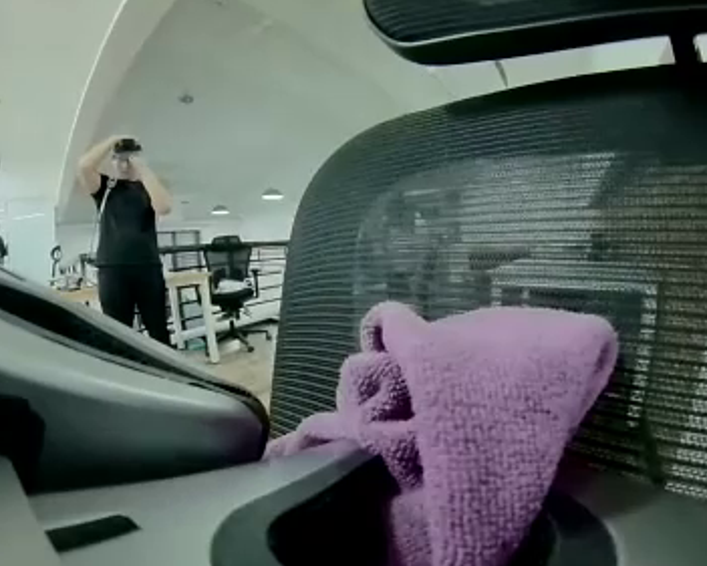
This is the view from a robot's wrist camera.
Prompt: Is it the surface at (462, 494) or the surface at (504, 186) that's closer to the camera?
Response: Going with the surface at (462, 494).

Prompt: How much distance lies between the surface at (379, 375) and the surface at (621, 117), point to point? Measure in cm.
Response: My estimate is 14.4 centimetres.

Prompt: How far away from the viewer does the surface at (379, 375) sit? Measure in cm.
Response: Roughly 9.2 centimetres.

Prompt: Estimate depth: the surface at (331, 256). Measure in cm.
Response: Close to 17.9 centimetres.

